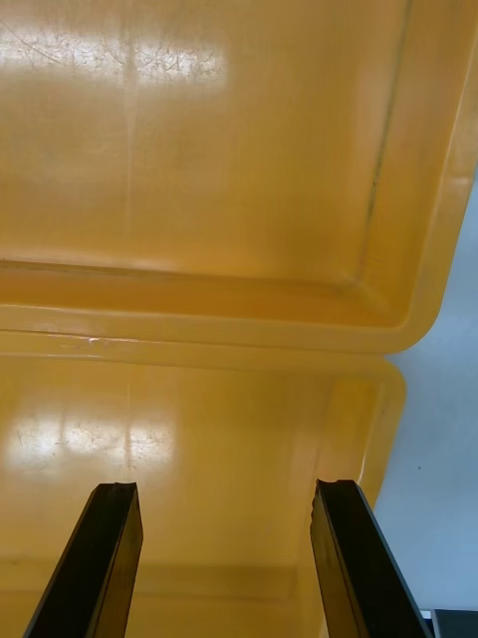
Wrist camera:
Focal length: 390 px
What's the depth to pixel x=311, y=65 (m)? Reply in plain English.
0.220 metres.
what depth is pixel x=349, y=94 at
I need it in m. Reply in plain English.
I'd estimate 0.226 metres.
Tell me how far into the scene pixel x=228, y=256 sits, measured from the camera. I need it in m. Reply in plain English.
I'd say 0.256 metres.
